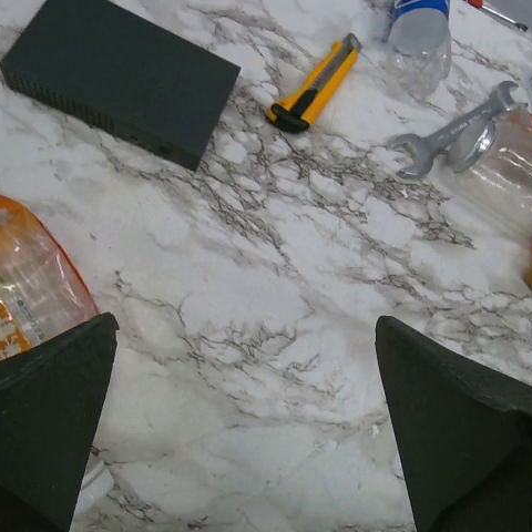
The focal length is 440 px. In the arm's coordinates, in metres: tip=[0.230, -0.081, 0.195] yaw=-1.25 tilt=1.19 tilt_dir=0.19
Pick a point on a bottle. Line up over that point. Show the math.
Bottle: at (420, 36)
Going straight down, the gripper lands at: (178, 368)
Error right in the image ≈ 0.211 m
Error up in the image ≈ 0.324 m
Image right, in the arm's axes = (cos(yaw), sin(yaw)) = (cos(-1.25), sin(-1.25)) = (0.315, -0.949)
Image up, in the arm's axes = (-sin(yaw), cos(yaw)) = (0.949, 0.315)
Move = error right × image right + error up × image up = 0.211 × (0.315, -0.949) + 0.324 × (0.949, 0.315) = (0.374, -0.098) m
Target = tip + move = (0.230, -0.081) + (0.374, -0.098) = (0.604, -0.179) m
Distance to move = √(0.374² + (-0.098)²) = 0.387 m
Lined up before the move (within 0.02 m)? 0.387 ≥ 0.02, so no
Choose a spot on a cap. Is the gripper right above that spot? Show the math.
Cap: at (477, 139)
Going straight down, the gripper lands at: (178, 368)
Error right in the image ≈ 0.252 m
Error up in the image ≈ 0.208 m
Image right, in the arm's axes = (cos(yaw), sin(yaw)) = (cos(-1.25), sin(-1.25)) = (0.315, -0.949)
Image up, in the arm's axes = (-sin(yaw), cos(yaw)) = (0.949, 0.315)
Move = error right × image right + error up × image up = 0.252 × (0.315, -0.949) + 0.208 × (0.949, 0.315) = (0.277, -0.174) m
Target = tip + move = (0.230, -0.081) + (0.277, -0.174) = (0.507, -0.255) m
Distance to move = √(0.277² + (-0.174)²) = 0.327 m
Lined up (within 0.02 m)? 0.327 ≥ 0.02, so no
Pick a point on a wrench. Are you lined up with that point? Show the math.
Wrench: at (422, 149)
Going straight down, the gripper lands at: (178, 368)
Error right in the image ≈ 0.229 m
Error up in the image ≈ 0.222 m
Image right, in the arm's axes = (cos(yaw), sin(yaw)) = (cos(-1.25), sin(-1.25)) = (0.315, -0.949)
Image up, in the arm's axes = (-sin(yaw), cos(yaw)) = (0.949, 0.315)
Move = error right × image right + error up × image up = 0.229 × (0.315, -0.949) + 0.222 × (0.949, 0.315) = (0.283, -0.147) m
Target = tip + move = (0.230, -0.081) + (0.283, -0.147) = (0.513, -0.228) m
Distance to move = √(0.283² + (-0.147)²) = 0.319 m
Lined up (within 0.02 m)? 0.319 ≥ 0.02, so no
